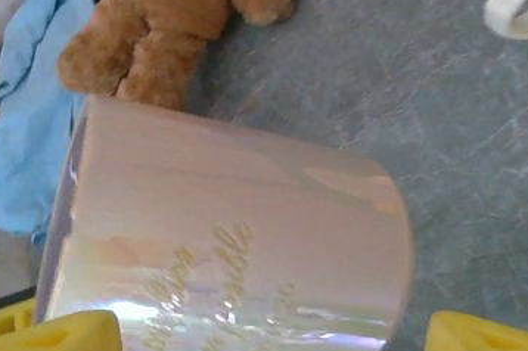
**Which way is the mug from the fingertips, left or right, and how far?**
1.3 cm to the left.

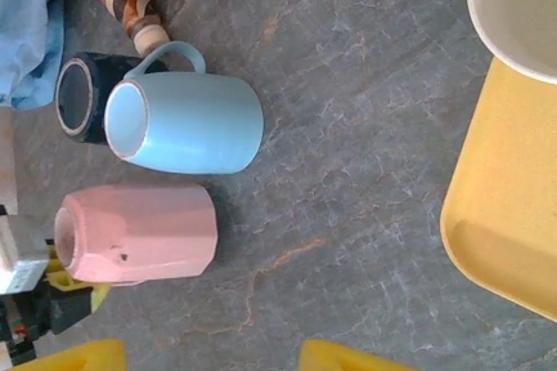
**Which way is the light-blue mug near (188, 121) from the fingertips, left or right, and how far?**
1.8 cm to the left.

